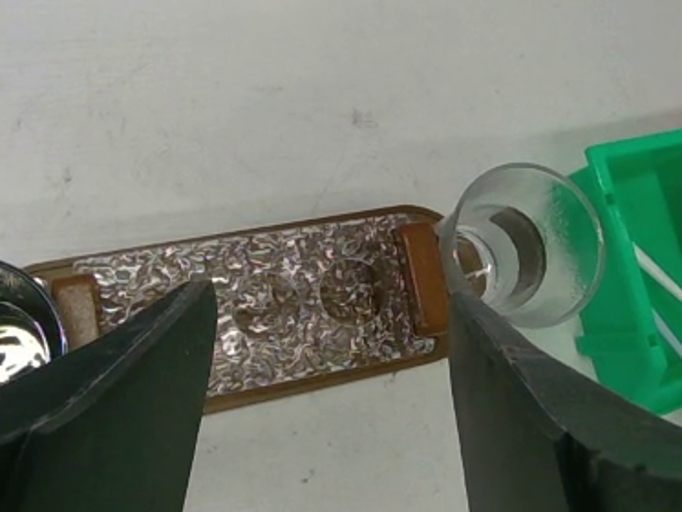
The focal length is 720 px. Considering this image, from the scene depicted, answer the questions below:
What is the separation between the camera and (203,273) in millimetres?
355

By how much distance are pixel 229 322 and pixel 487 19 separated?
1.044 feet

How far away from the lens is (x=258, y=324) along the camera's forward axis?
0.36 metres

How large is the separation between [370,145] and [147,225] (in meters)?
0.16

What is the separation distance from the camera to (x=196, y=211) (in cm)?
45.3

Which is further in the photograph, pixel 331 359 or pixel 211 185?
pixel 211 185

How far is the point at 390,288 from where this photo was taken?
1.225 ft

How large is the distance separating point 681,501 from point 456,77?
0.50 metres

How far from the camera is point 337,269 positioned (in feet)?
1.22

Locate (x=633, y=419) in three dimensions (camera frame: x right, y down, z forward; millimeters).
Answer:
(33, 19, 82)

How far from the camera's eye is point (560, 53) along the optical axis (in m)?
0.54

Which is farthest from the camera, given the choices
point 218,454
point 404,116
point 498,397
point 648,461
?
point 404,116

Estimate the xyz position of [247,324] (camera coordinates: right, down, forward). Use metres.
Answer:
(-0.046, 0.033, 0.358)

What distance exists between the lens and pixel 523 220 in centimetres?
40.3

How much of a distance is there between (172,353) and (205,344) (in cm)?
2.4

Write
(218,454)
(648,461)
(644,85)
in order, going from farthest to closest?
(644,85) → (218,454) → (648,461)

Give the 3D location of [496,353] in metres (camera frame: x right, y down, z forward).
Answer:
(0.023, 0.014, 0.105)

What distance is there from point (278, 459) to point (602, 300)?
0.23m

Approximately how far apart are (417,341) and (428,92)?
8.19 inches

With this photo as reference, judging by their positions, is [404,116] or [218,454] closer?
[218,454]

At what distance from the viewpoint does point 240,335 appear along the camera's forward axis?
35.6 cm

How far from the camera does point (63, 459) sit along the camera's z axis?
79 mm

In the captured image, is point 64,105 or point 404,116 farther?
point 404,116
